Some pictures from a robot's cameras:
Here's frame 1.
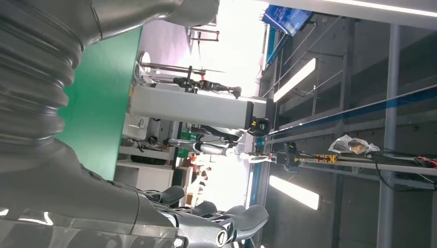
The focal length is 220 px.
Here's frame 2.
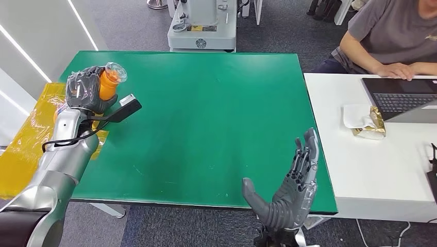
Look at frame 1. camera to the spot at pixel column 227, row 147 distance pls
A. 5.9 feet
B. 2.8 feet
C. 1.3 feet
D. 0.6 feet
A. 5.9 feet

